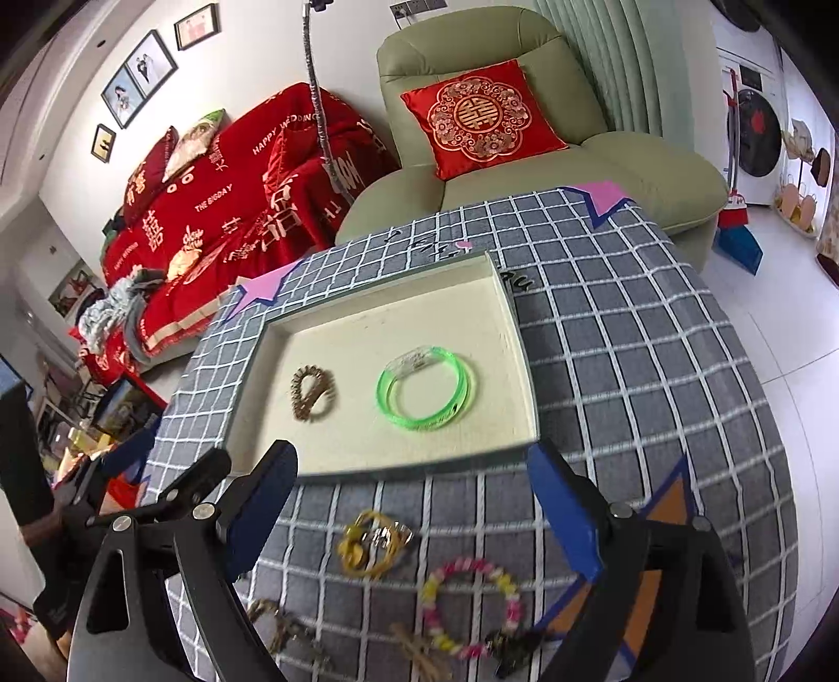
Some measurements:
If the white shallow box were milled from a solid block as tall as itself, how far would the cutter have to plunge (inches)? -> 1
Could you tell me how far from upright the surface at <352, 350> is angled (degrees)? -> 89
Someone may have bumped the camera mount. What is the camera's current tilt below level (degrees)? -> 45
